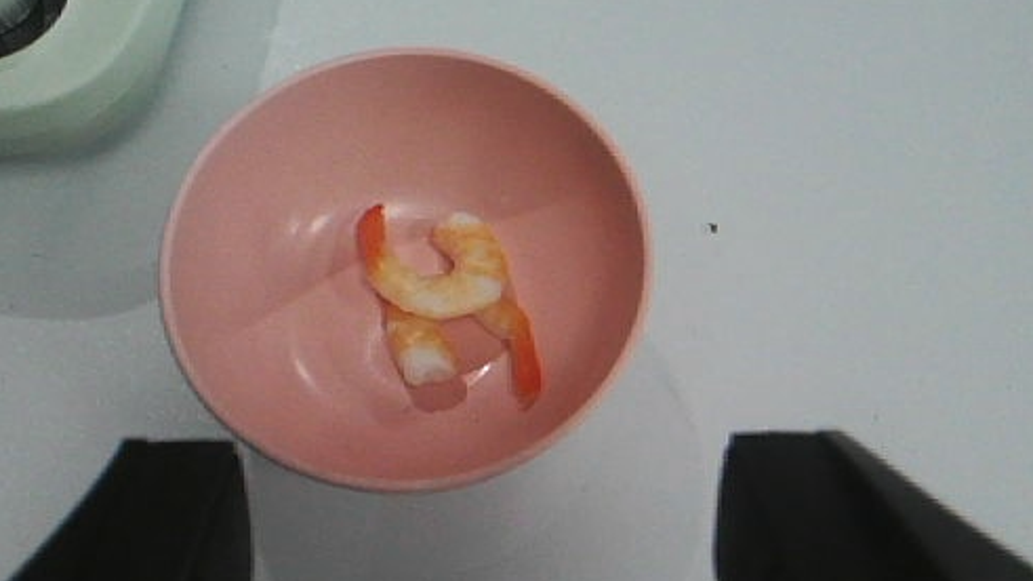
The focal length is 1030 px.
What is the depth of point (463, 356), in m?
0.318
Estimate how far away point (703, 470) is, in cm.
31.5
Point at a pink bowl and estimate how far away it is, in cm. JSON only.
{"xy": [428, 131], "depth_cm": 33.1}
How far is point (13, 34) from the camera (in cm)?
31.7
